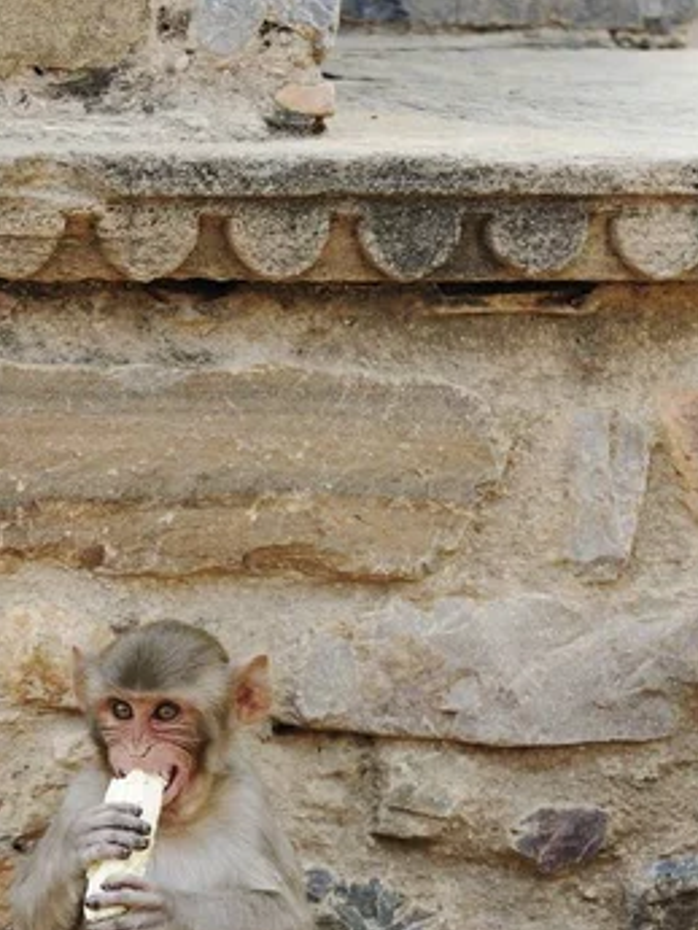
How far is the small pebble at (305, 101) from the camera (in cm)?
502.3
